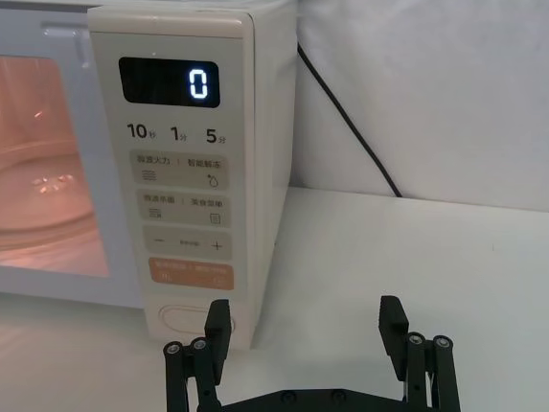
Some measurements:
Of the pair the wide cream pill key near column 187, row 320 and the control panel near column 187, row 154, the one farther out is the wide cream pill key.
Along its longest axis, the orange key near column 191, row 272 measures 5.8 centimetres.
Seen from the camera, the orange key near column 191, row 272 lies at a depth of 25.5 centimetres.
